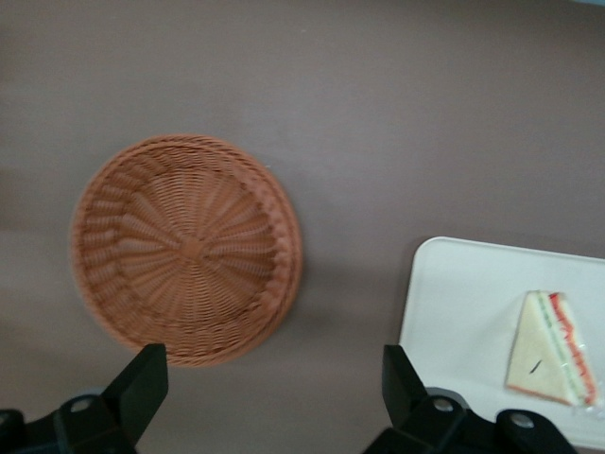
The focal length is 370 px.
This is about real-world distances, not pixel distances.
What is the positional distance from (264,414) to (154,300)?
22.8 centimetres

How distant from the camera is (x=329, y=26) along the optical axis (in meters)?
0.477

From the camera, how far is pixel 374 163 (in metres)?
0.491

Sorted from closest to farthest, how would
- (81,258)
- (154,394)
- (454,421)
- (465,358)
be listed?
(454,421) → (154,394) → (81,258) → (465,358)

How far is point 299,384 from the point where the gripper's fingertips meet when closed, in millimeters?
396

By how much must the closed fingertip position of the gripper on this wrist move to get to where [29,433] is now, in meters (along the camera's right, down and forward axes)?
(-0.063, 0.003, -0.064)

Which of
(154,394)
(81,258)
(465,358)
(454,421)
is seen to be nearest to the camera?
(454,421)

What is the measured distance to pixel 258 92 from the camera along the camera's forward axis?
487mm

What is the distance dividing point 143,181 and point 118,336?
203mm

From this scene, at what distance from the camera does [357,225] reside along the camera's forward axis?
49.9 cm

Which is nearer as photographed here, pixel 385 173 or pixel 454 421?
pixel 454 421

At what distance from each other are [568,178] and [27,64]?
742 mm

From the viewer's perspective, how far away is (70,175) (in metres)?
0.506

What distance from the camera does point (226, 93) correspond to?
0.488 metres

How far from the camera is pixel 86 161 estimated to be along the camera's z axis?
0.503 metres

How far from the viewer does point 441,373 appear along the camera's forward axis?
0.513m

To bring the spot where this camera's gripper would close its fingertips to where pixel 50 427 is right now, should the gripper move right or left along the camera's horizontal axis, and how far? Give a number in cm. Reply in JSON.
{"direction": "left", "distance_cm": 5.8}

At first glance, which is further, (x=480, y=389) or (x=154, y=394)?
(x=480, y=389)

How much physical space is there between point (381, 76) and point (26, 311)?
597 mm

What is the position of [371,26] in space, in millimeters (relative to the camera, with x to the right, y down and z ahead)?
(87, -267, 475)

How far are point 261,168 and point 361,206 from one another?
0.484 ft

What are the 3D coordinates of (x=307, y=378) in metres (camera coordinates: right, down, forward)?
(0.004, 0.209, 0.522)

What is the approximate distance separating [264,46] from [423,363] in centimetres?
48.3

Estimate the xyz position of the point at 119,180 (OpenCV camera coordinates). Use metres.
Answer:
(-0.235, -0.066, 0.462)

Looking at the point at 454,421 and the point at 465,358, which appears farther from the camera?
the point at 465,358

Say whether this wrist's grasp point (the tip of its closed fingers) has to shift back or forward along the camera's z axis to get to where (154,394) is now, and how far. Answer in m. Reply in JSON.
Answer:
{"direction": "back", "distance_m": 0.027}

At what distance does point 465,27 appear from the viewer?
47.2 cm
